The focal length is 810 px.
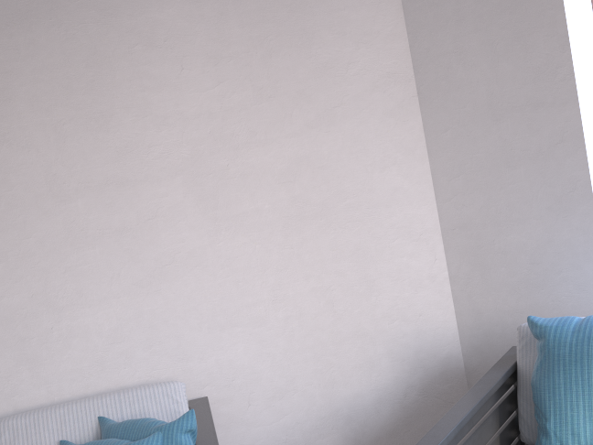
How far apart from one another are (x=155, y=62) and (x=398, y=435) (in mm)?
1662

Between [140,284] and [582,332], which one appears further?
[140,284]

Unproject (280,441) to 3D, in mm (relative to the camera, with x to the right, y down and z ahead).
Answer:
(-60, 824, 3026)

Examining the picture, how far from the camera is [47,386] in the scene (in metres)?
2.88

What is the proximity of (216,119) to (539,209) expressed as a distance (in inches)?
47.3

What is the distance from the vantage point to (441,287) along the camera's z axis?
3.11 meters

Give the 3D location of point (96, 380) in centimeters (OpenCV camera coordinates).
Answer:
(-72, 57, 291)

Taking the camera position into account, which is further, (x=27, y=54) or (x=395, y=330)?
(x=395, y=330)

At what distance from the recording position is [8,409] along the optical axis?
2861 millimetres

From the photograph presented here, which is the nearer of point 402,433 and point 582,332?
point 582,332

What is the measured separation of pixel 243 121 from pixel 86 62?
1.91 feet

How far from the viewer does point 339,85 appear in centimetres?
302

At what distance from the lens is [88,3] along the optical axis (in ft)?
9.41

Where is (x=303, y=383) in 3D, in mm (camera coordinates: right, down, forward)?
(26, 604, 3034)

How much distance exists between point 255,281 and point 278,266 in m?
0.10

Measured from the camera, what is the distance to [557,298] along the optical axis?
9.46 feet

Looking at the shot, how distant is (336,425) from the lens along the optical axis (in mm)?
3059

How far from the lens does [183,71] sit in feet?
9.61

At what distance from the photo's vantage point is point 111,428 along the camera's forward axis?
259cm

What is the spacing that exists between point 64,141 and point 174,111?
1.30ft

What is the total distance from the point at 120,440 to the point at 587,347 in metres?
1.42

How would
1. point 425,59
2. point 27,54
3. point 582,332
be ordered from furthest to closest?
point 425,59, point 27,54, point 582,332

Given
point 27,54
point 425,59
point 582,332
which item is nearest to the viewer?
point 582,332
